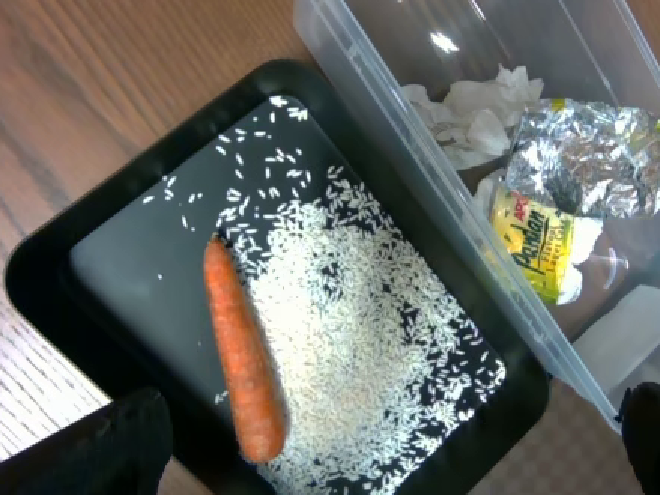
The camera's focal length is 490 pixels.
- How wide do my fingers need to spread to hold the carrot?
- around 1.0 inches
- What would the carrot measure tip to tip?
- around 5.1 inches
